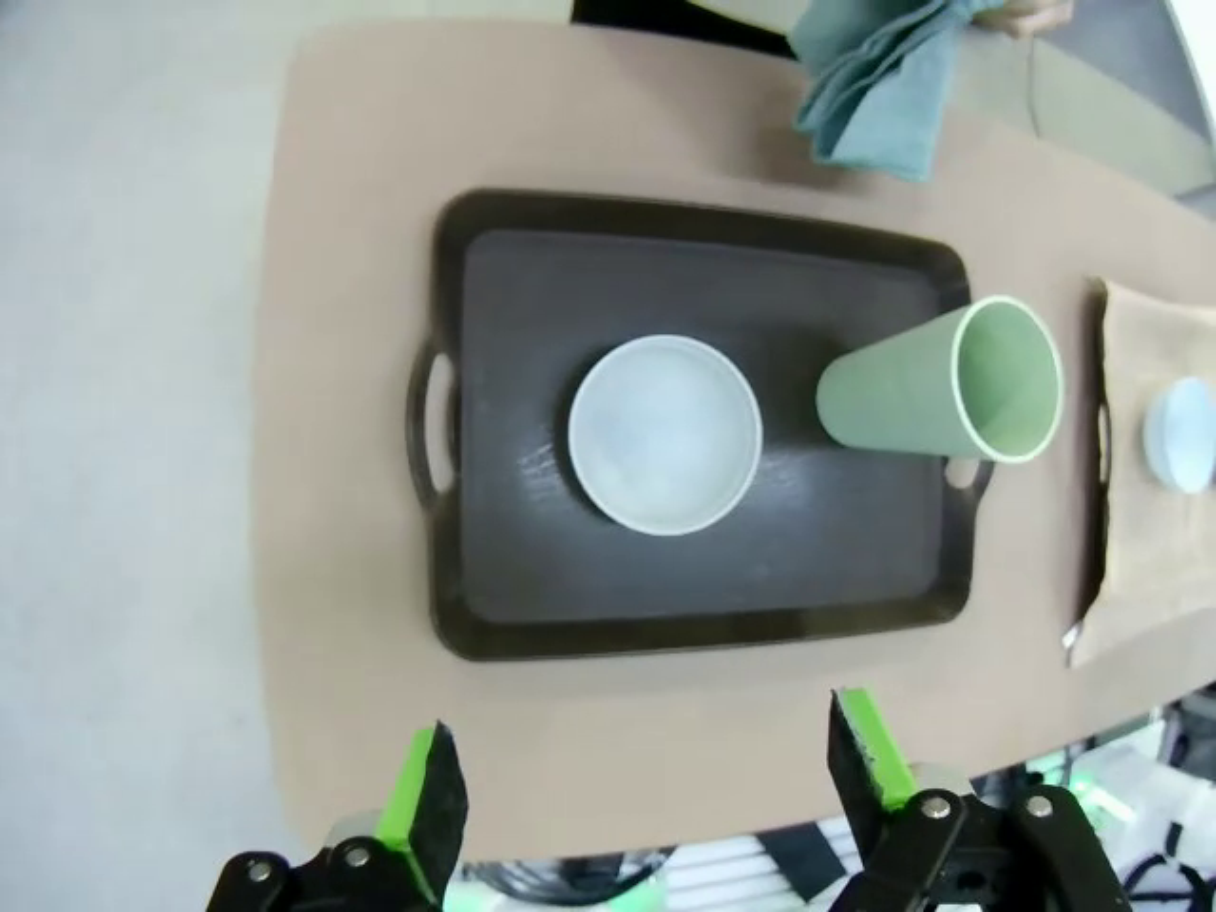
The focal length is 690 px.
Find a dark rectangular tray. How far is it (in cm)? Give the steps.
Position in the image: (842, 542)
Edges: (685, 205), (707, 645)
Size in the image = √((707 - 685)² + (645 - 205)²) = 441 px
Actual size ≈ 30.7 cm
Distance from the camera = focal length × actual size / size in the image = 690 × 30.7 / 441 = 48.0 cm
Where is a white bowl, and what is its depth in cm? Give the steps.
Position in the image: (665, 417)
Edges: (665, 335), (665, 534)
Size in the image = 534 - 335 = 199 px
Actual size ≈ 13.2 cm
Distance from the camera = focal length × actual size / size in the image = 690 × 13.2 / 199 = 45.8 cm
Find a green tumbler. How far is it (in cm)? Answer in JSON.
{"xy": [998, 413], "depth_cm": 38.1}
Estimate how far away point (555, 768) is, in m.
0.45
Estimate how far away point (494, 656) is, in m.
0.42
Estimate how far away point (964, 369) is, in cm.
39.5
